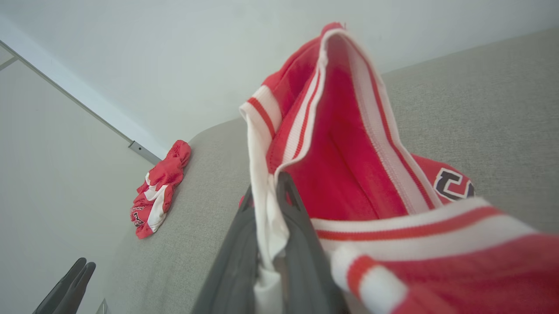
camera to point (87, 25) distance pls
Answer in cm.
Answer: 64.1
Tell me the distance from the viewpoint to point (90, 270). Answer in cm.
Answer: 28.3
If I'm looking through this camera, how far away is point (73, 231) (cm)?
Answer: 83.3
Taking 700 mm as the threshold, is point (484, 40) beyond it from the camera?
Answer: no
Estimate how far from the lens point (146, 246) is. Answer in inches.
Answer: 16.4
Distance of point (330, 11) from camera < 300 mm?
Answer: no
